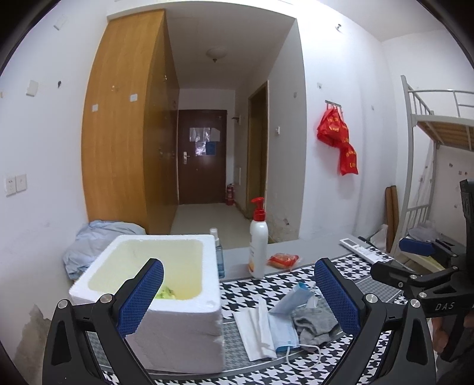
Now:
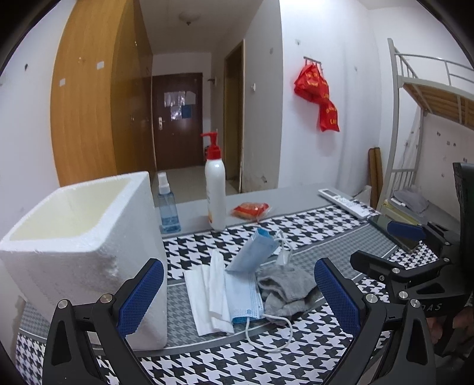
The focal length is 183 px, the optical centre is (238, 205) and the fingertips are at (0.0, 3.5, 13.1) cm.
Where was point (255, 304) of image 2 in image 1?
[293, 337]
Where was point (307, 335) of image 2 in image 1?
[330, 359]
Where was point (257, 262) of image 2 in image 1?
[294, 307]
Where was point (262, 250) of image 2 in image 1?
[301, 299]
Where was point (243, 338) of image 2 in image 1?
[283, 362]
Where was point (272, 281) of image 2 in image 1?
[305, 320]
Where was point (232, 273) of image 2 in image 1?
[274, 315]
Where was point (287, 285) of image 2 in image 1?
[316, 323]
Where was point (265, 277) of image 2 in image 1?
[301, 317]
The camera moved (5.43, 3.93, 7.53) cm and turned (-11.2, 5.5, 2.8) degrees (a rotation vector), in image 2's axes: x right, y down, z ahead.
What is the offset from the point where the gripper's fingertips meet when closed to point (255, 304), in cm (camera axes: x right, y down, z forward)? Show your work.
In image 1: (293, 337)
Lens distortion: too large to triangulate
Depth: about 20.6 cm
Right of the camera: about 2.1 cm
Down from the camera: about 12.4 cm
From the fingertips = (right, down, depth) - fingertips = (2.1, 12.4, 20.6) - (0.0, 3.5, 13.1) = (2.1, 8.9, 7.5) cm
If I closed now, would that point be between the fingertips? no
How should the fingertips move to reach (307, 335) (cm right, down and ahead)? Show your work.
In image 1: (330, 359)
Lens distortion: too large to triangulate
Depth: about 17.1 cm
Right of the camera: about 8.6 cm
Down from the camera: about 16.0 cm
From the fingertips = (right, down, depth) - fingertips = (8.6, 16.0, 17.1) - (0.0, 3.5, 13.1) = (8.6, 12.5, 4.0) cm
If I closed now, would that point be between the fingertips? no
